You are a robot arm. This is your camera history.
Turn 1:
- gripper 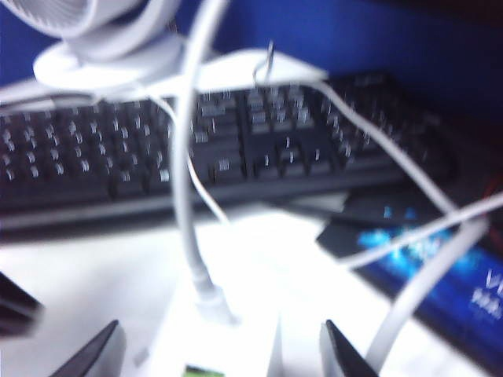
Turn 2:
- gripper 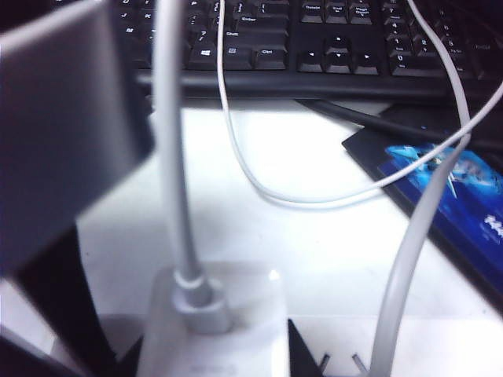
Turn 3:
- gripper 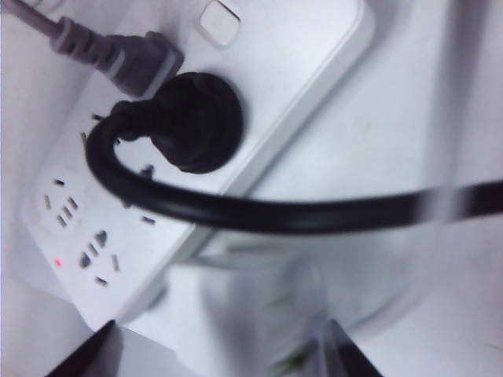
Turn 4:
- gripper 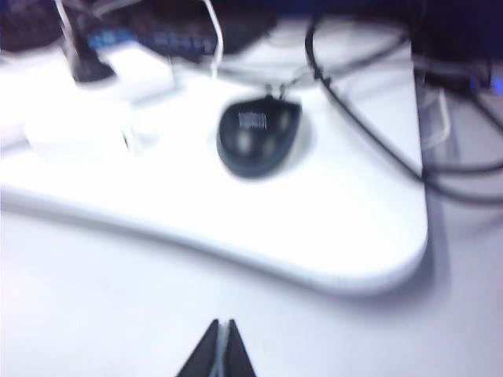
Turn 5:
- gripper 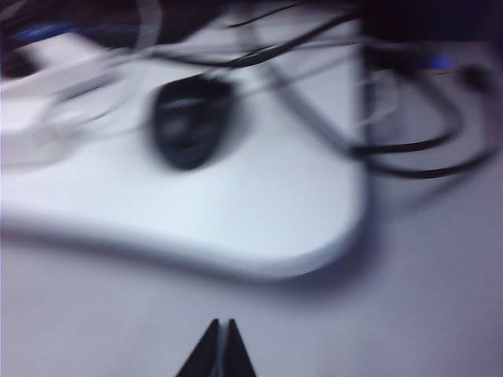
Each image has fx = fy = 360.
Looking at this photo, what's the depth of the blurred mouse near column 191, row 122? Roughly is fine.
0.23 m
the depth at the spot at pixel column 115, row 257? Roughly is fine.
0.25 m
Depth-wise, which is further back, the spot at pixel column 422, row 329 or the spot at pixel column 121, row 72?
the spot at pixel column 121, row 72
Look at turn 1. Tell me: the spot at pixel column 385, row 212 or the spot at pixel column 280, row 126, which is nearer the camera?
the spot at pixel column 385, row 212
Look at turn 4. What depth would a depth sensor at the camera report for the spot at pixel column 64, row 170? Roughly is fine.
0.28 m
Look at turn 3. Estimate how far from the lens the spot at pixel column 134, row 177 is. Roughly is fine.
0.08 m
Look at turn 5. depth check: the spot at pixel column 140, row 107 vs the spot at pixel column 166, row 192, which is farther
the spot at pixel column 140, row 107
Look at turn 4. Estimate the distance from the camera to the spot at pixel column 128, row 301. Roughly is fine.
0.24 m
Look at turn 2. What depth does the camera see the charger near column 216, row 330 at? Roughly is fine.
0.08 m
